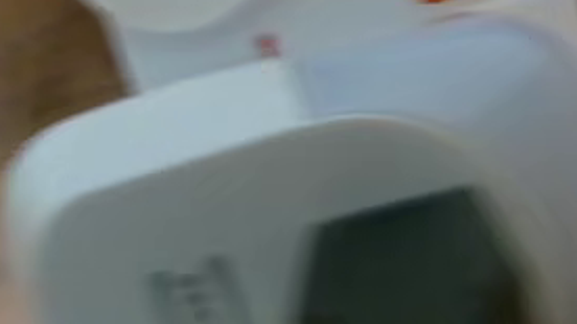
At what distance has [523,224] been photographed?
67mm

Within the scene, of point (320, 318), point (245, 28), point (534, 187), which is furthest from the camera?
point (245, 28)

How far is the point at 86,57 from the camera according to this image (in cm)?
12.3

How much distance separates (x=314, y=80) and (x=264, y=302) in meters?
0.023

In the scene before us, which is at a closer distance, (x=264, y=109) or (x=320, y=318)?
(x=320, y=318)

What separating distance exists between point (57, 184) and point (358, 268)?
35 millimetres

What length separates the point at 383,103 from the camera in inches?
2.64

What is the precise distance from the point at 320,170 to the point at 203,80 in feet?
0.056

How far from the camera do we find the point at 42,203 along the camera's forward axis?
7.1 centimetres

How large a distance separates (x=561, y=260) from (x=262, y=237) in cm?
2.8

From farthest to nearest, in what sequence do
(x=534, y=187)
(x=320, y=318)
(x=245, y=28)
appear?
1. (x=245, y=28)
2. (x=534, y=187)
3. (x=320, y=318)

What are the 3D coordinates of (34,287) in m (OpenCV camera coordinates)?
(-0.028, 0.014, 0.073)

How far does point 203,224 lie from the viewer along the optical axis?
68 mm

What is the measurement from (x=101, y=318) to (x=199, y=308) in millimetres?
11

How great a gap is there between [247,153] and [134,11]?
0.123 ft

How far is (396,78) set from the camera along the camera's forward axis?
6.9 centimetres

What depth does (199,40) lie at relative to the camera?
9.6 centimetres

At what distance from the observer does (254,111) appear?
6.9 cm

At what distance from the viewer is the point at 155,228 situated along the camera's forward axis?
69 mm

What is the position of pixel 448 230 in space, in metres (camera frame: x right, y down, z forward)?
(0.013, 0.006, 0.057)

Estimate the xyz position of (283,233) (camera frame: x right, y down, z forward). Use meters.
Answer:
(-0.001, 0.007, 0.068)

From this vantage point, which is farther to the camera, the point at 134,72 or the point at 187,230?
the point at 134,72

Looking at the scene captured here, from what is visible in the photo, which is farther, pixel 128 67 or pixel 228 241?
pixel 128 67
